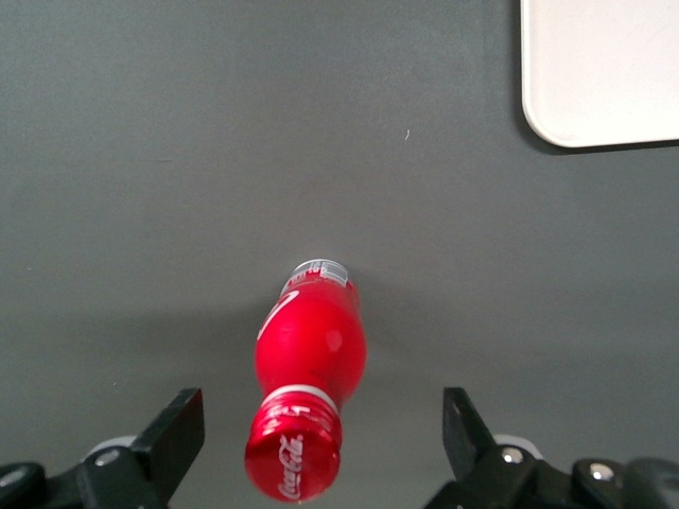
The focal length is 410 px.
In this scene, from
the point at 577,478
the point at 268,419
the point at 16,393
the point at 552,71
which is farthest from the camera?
the point at 16,393

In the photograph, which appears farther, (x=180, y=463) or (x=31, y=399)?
(x=31, y=399)

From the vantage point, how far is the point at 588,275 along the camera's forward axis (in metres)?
0.298

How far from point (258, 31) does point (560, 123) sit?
0.695 feet

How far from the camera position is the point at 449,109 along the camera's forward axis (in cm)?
27.6

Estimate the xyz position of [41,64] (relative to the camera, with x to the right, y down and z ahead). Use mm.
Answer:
(-198, -125, 266)

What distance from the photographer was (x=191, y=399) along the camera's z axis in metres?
0.130

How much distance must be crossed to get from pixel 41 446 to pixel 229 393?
5.97 inches

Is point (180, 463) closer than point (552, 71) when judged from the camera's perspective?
Yes

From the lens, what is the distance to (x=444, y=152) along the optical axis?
281 mm

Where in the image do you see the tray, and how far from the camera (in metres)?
(594, 74), 0.272 metres

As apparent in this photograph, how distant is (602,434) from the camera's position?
12.55 inches

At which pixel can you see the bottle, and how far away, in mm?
(308,378), 143 mm

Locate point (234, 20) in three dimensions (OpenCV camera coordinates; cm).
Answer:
(-7.1, -15.3, 26.4)

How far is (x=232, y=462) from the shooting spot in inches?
12.42

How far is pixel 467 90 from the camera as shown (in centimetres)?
27.4

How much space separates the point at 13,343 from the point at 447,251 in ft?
1.058

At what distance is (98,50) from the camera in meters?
0.265

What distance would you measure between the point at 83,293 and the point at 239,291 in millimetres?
112
